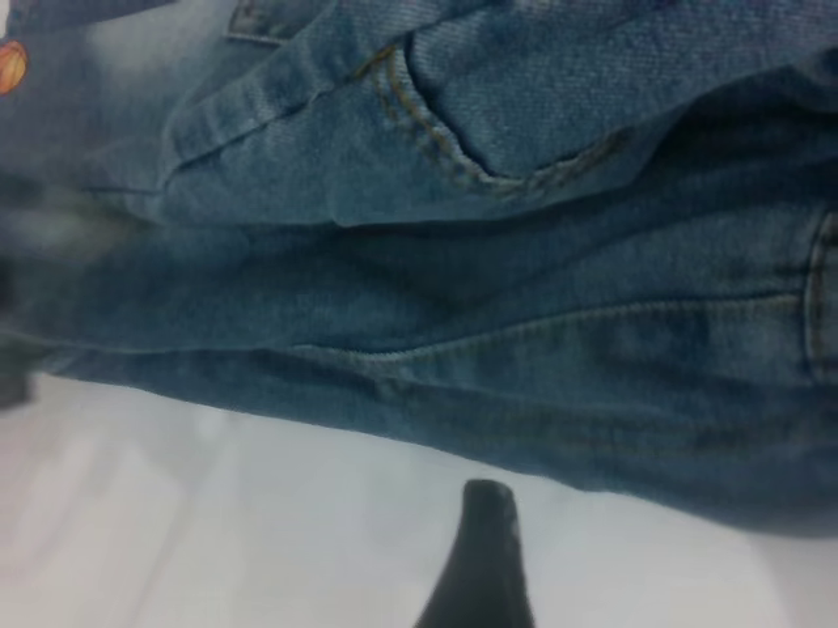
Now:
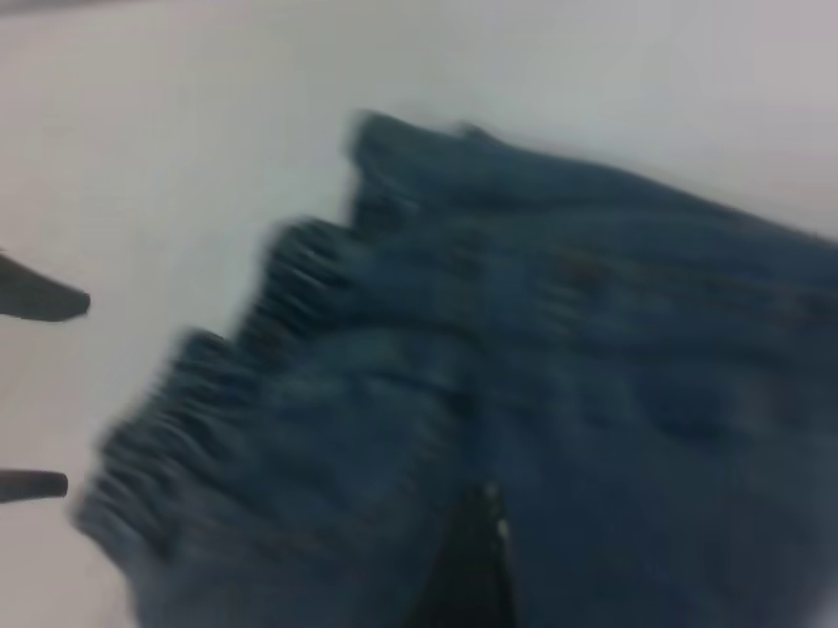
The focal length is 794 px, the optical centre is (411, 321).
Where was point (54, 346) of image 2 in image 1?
out of view
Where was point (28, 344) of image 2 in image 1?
out of view
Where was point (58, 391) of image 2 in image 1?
out of view
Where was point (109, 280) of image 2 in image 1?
out of view
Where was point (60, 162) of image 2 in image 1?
out of view
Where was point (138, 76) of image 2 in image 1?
out of view
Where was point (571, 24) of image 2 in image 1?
out of view
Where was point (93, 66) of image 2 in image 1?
out of view
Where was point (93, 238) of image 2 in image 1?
out of view
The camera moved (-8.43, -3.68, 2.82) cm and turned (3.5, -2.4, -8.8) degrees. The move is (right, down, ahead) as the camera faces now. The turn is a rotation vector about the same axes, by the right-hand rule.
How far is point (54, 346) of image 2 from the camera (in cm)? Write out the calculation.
Same point in image 1: out of view, so can't triangulate
Depth by eye ≈ 50.8 cm
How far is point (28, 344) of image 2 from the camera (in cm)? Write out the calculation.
Same point in image 1: out of view, so can't triangulate
Depth by eye ≈ 52.6 cm
